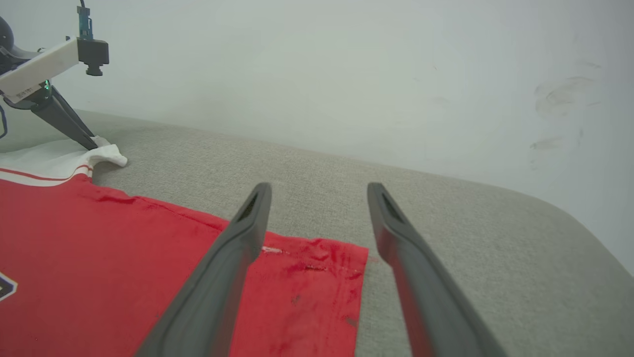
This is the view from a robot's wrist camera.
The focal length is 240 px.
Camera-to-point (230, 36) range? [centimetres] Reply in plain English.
From where the picture was taken, point (230, 36) is about 48.2 cm away.

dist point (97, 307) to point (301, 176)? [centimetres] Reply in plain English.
The Euclidean distance from point (97, 307) to point (301, 176) measures 21.0 cm.

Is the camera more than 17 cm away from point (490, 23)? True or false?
true

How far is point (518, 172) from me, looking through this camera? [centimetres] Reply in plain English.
Seen from the camera, point (518, 172) lies at a depth of 47.0 cm.

